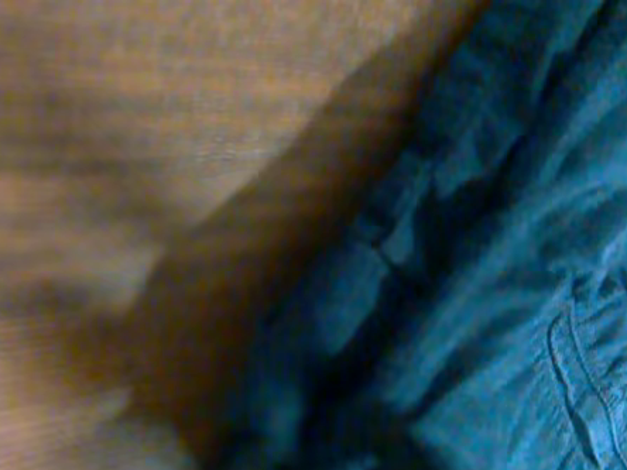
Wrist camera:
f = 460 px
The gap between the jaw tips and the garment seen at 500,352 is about 7.0 cm.
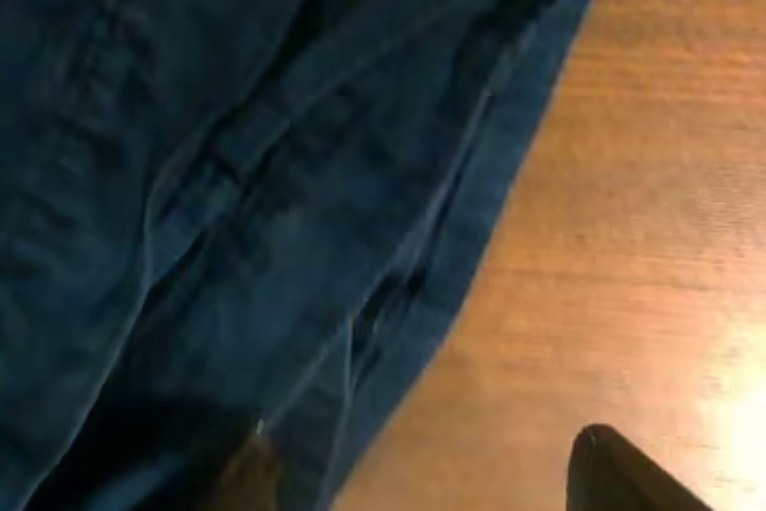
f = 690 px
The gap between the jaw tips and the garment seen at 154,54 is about 12.8 cm.
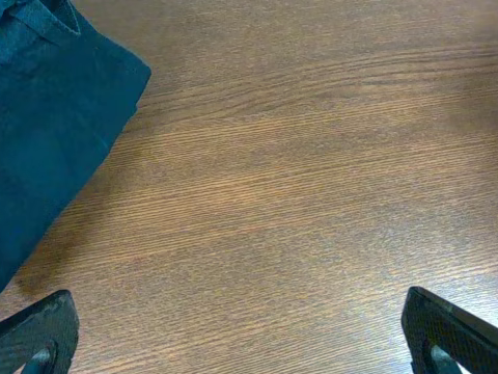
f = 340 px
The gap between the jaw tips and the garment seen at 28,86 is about 17.5 cm.
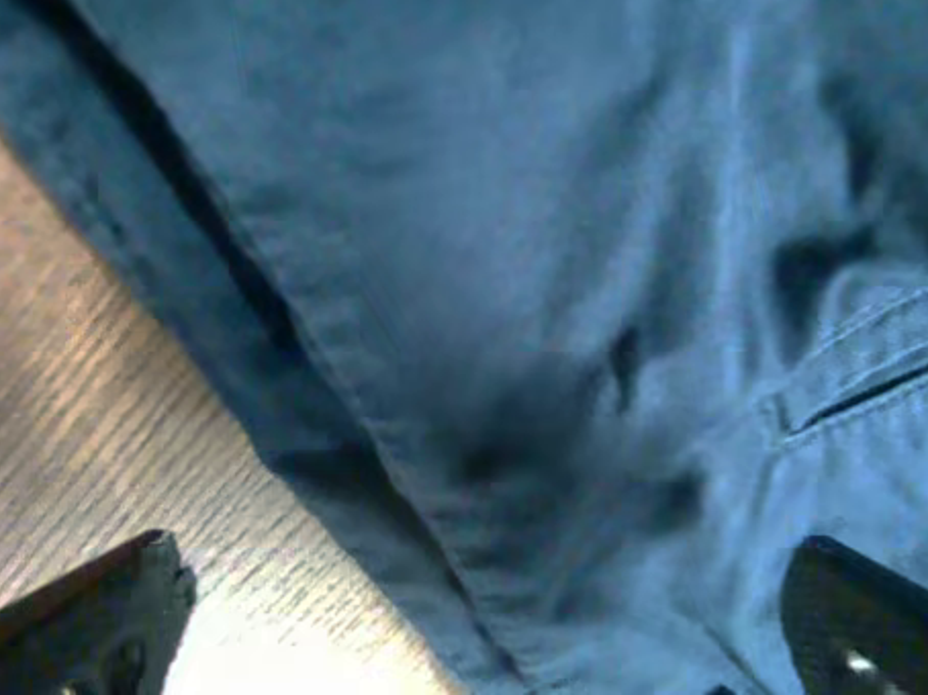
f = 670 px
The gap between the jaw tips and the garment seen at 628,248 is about 5.7 cm.
